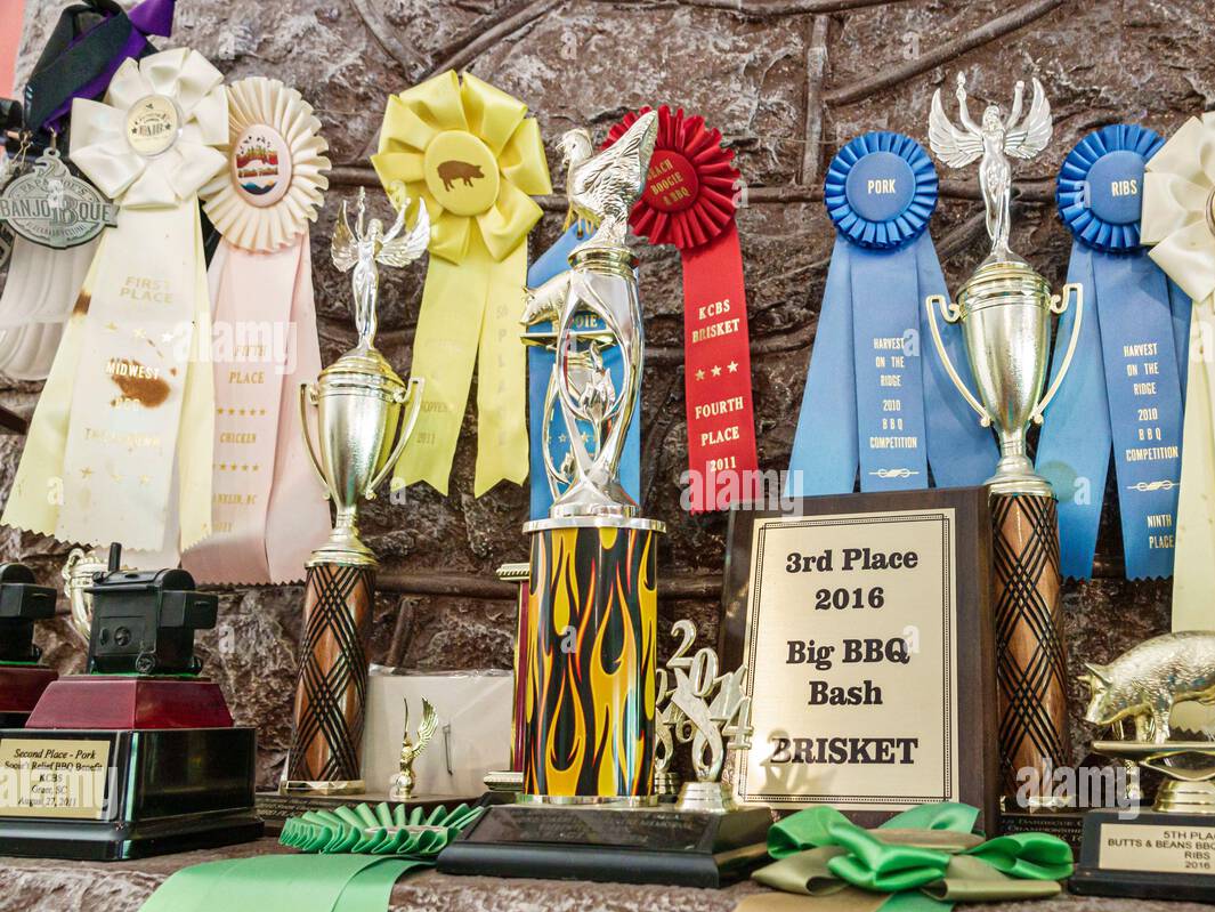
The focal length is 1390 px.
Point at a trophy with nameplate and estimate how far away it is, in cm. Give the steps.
Location: (598, 600)
Edges: (586, 143), (598, 873)
Size in the image = sqrt((598 - 586)^2 + (873 - 143)^2) = 730 px
Real size: about 33.5 cm
Distance from the camera = focal length * real size / size in the image = 1390 * 33.5 / 730 = 63.8 cm
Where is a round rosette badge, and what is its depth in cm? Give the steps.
Location: (256, 356)
Edges: (256, 579), (273, 80)
Size in the image = sqrt((273 - 256)^2 + (579 - 80)^2) = 499 px
Real size: about 32.5 cm
Distance from the camera = focal length * real size / size in the image = 1390 * 32.5 / 499 = 90.5 cm
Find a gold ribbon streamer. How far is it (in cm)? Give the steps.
Location: (466, 266)
Edges: (458, 73), (475, 492)
Size in the image = sqrt((475 - 458)^2 + (492 - 73)^2) = 419 px
Real size: about 26.5 cm
Distance from the camera = focal length * real size / size in the image = 1390 * 26.5 / 419 = 87.9 cm
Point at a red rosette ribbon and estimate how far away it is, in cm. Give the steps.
Location: (707, 296)
Edges: (678, 112), (731, 503)
Size in the image = sqrt((731 - 678)^2 + (503 - 112)^2) = 395 px
Real size: about 24.0 cm
Distance from the camera = focal length * real size / size in the image = 1390 * 24.0 / 395 = 84.5 cm
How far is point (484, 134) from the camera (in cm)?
88.4
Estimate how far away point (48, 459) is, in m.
0.88
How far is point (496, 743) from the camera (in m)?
0.80
